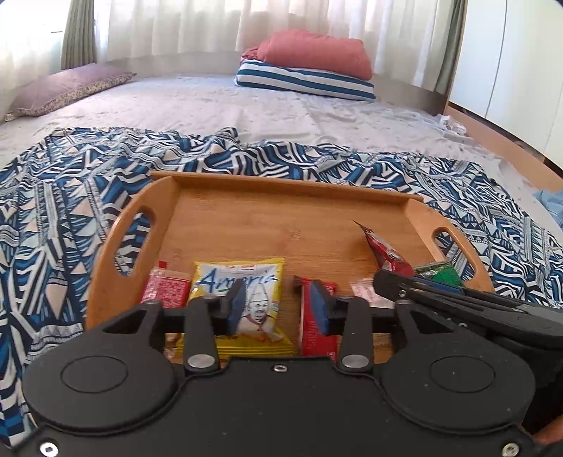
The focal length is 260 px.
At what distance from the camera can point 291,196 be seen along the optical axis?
32.3cm

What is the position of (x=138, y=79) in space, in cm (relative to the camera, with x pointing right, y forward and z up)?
(-78.7, 114.7, 79.0)

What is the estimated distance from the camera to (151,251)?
21.4cm

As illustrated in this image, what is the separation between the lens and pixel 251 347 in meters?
0.154

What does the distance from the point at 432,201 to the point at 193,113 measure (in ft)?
1.935

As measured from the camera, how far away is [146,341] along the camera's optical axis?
0.064 meters

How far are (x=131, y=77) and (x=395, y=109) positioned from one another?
4.577 feet

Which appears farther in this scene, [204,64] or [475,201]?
[204,64]

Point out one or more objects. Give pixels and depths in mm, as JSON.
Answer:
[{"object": "red bar", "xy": [311, 334], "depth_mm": 163}, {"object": "wooden tray", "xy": [134, 225], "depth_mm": 223}]

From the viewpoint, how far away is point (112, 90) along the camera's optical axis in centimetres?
93.6

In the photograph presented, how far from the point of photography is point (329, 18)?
114.1 cm

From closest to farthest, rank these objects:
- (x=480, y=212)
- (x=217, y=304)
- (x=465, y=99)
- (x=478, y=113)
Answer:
(x=217, y=304)
(x=480, y=212)
(x=478, y=113)
(x=465, y=99)

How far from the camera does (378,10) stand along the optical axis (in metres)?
1.076

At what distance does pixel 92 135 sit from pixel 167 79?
33.36 inches

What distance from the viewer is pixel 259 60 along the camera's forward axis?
101.7 cm

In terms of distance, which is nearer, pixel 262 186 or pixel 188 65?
pixel 262 186

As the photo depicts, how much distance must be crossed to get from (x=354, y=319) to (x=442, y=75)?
185.8 centimetres

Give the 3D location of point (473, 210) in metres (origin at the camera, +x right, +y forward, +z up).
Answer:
(0.342, 0.372, 0.021)
